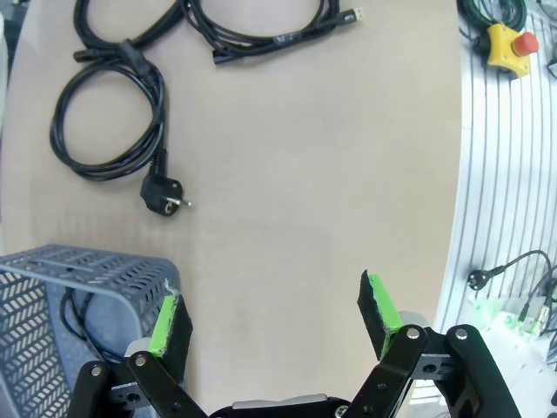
camera distance: the yellow stop button at (x=504, y=44) less than the point at (x=433, y=88)? (Y/N)
N
Estimate the camera's range to the point at (x=339, y=361).
It's roughly 34.3 centimetres from the lens.
Between the point at (x=179, y=170) and the yellow stop button at (x=504, y=44), what's the distance?
About 52.8 centimetres, straight-line.
